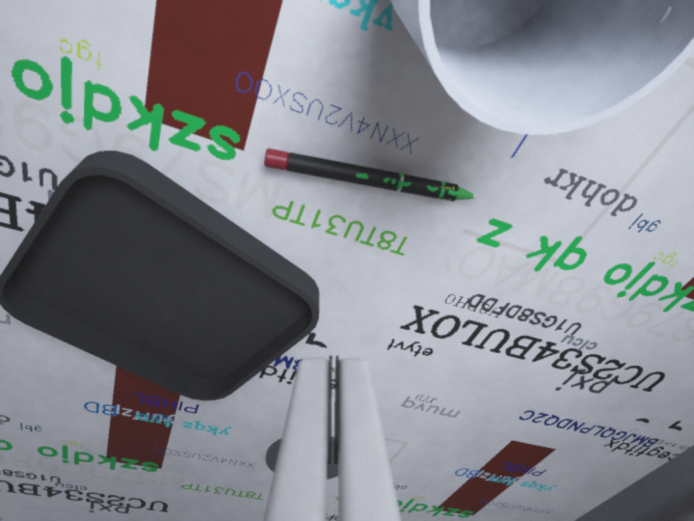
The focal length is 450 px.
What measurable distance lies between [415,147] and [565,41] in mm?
96

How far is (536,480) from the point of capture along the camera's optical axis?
52.1cm

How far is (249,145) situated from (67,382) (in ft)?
0.929

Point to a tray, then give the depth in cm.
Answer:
(156, 281), 31.5 cm

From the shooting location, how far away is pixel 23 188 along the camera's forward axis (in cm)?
27.1

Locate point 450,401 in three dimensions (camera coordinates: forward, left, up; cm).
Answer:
(41.9, -9.7, -13.3)

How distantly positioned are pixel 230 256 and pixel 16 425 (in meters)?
0.307

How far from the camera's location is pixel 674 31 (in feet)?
0.444

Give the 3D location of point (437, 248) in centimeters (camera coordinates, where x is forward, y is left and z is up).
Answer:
(30.7, -6.2, 0.8)

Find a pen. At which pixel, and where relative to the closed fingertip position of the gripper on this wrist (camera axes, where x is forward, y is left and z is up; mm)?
(364, 176), offset (155, -14, 74)

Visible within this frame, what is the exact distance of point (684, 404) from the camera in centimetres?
43.3

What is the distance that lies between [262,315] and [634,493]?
59.4cm

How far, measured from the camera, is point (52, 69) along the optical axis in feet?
0.754

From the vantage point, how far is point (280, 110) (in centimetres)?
24.6

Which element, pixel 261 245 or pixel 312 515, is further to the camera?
pixel 261 245

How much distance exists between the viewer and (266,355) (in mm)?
348

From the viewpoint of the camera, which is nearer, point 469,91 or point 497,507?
point 469,91

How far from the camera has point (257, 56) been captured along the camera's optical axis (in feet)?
0.750

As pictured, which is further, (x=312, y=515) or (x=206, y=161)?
(x=206, y=161)
